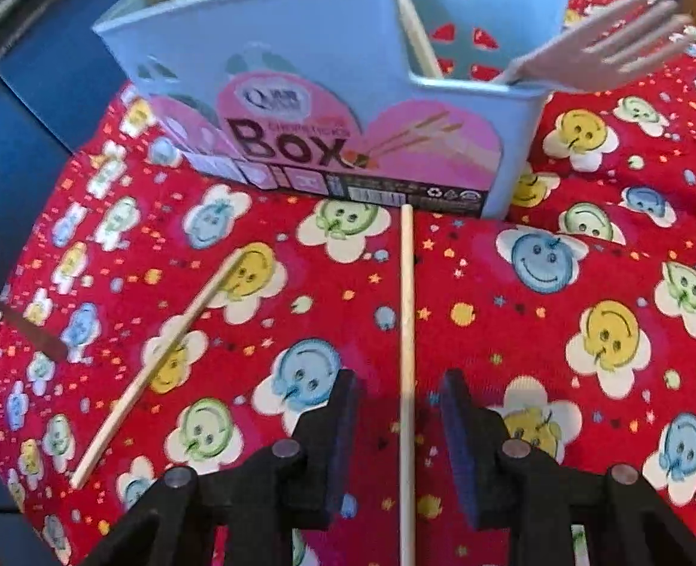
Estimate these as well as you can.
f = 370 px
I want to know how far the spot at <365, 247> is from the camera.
15.7 cm
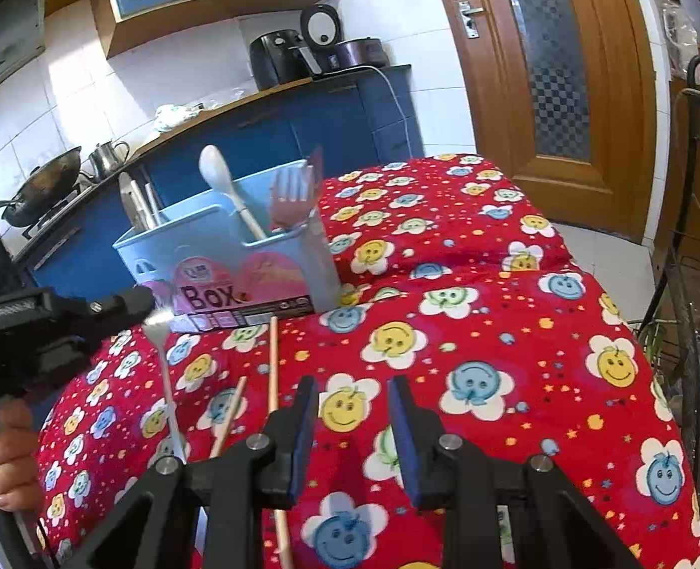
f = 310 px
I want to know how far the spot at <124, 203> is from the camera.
24.8 cm
